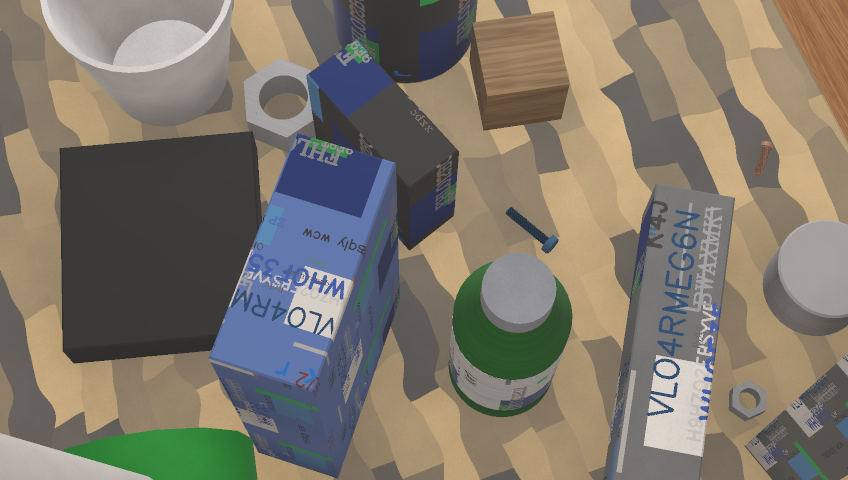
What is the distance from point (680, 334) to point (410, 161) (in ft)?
0.48

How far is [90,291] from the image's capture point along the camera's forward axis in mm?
666

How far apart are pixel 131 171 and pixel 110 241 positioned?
0.04 metres

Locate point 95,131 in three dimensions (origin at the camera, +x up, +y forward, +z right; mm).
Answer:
(56, 721, -169)

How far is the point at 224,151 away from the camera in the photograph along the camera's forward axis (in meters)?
0.69

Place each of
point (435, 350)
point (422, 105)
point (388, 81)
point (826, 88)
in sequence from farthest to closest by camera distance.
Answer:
point (826, 88) → point (422, 105) → point (435, 350) → point (388, 81)

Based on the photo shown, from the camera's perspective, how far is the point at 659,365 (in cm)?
63.6

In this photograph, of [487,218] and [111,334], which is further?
[487,218]

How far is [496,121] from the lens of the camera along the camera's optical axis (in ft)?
2.34

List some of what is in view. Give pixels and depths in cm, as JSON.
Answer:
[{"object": "cup", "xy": [149, 43], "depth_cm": 73.3}, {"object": "bottle", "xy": [508, 335], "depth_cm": 57.6}]

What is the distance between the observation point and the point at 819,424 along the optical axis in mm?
572

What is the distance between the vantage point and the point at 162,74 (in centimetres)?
64.3

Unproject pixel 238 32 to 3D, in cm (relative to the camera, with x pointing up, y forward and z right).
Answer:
(10.9, 74.0, -9.8)

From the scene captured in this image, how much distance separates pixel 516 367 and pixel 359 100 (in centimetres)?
14.3

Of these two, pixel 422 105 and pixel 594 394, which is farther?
pixel 422 105

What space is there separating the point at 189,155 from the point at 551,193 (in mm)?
182

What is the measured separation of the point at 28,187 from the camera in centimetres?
71.0

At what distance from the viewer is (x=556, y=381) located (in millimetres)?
678
